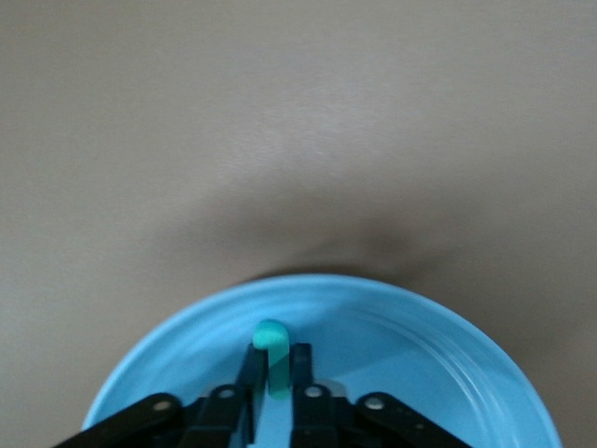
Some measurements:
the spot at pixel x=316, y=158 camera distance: 15.2 cm
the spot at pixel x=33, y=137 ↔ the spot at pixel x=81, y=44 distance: 4.6 cm
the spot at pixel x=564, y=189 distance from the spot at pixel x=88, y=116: 20.3 cm
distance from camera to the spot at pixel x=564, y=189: 14.8 cm
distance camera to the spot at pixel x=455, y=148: 14.8 cm
